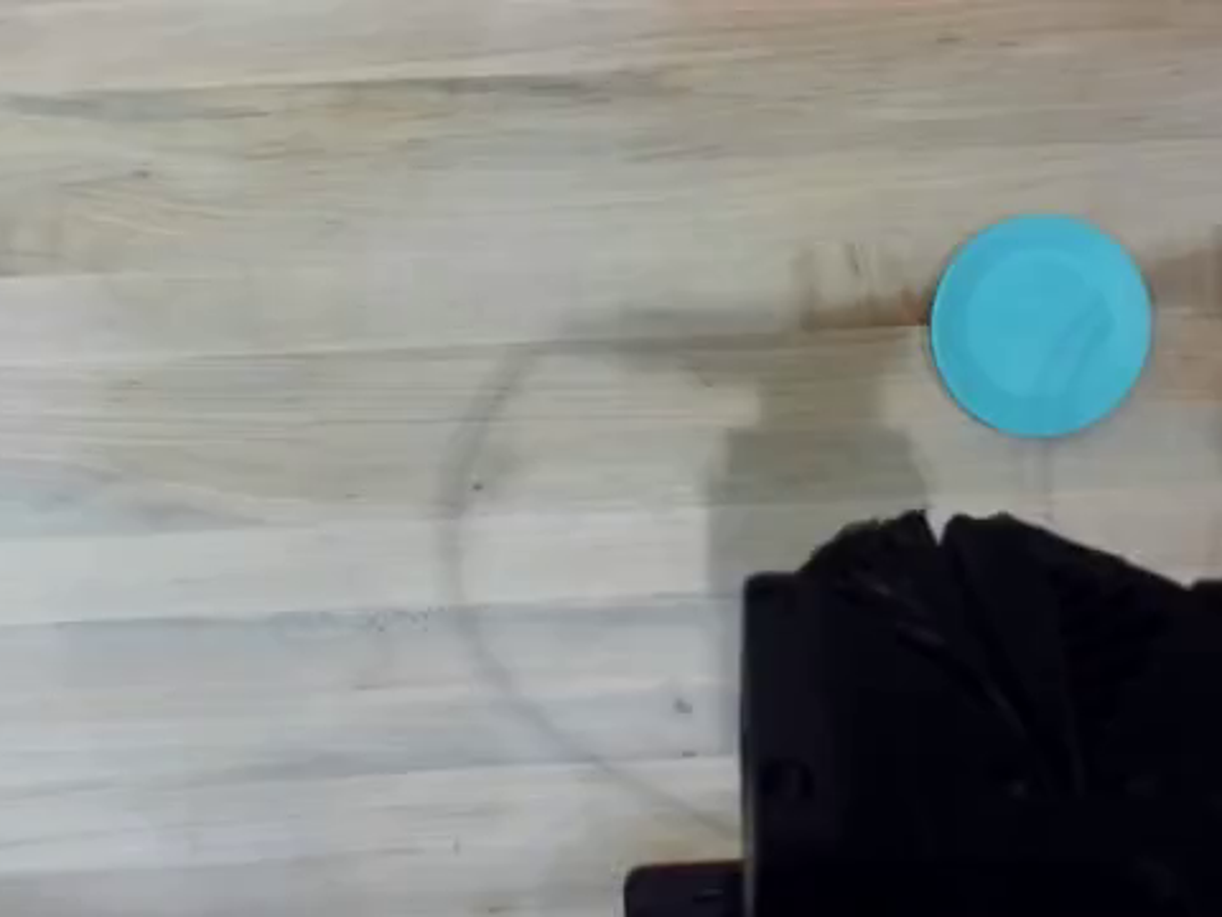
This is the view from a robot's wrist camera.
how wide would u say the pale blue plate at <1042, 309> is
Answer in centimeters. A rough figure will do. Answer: 11 centimeters or so.
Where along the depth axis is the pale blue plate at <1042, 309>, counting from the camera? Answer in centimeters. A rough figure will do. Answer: Depth: 49 centimeters.
